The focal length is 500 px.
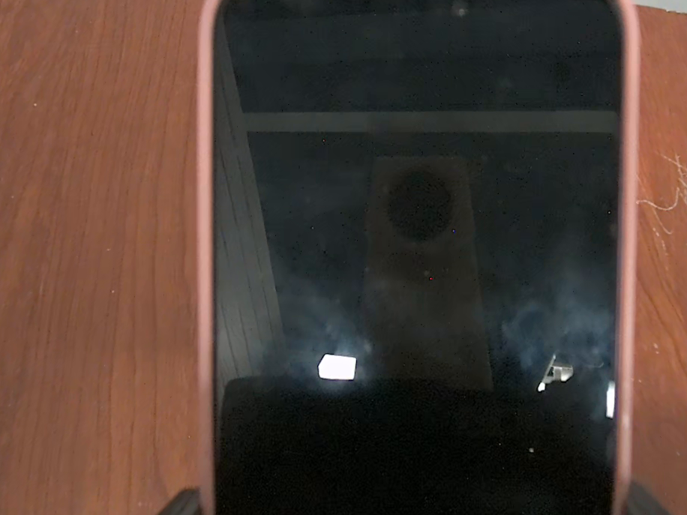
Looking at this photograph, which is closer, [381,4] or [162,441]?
[381,4]

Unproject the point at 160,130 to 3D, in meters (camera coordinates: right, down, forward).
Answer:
(-0.097, -0.066, 0.286)

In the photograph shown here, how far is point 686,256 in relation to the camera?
0.975 feet

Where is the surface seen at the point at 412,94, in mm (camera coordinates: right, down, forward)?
(12, -26, 83)

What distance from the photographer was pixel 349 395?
9.2 cm

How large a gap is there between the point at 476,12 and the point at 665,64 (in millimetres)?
362

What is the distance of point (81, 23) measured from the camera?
30.2cm

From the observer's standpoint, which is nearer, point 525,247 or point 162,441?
point 525,247

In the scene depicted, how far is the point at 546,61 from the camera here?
79 mm

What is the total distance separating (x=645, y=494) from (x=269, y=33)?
98 millimetres

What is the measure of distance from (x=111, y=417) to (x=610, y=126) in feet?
0.77

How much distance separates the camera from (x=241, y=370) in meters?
0.09

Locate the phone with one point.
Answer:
(418, 258)

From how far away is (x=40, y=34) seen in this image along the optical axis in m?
0.30

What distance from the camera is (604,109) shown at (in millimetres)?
79

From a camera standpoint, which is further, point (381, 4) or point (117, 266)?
point (117, 266)

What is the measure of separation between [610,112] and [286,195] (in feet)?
0.19

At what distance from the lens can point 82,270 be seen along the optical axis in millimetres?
260
